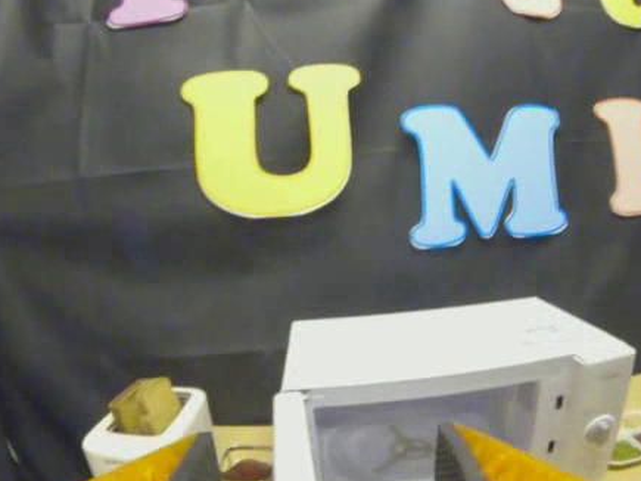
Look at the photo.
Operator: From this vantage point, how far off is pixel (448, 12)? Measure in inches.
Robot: 33.9
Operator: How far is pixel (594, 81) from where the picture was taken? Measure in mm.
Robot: 893
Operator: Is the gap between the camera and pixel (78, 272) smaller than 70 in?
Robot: Yes
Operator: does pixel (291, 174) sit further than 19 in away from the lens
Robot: Yes
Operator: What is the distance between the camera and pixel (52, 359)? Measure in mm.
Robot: 816
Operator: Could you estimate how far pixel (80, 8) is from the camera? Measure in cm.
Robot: 81.2
